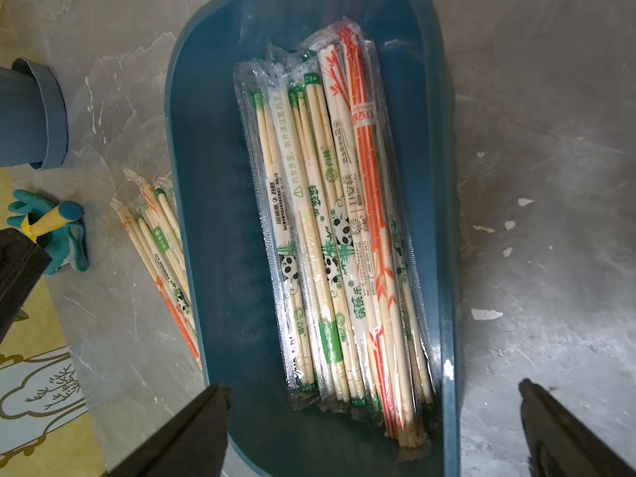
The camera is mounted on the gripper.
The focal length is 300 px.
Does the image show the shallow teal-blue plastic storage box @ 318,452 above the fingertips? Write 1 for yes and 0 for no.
0
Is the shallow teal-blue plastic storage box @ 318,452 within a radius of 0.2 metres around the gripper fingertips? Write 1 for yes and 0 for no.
1
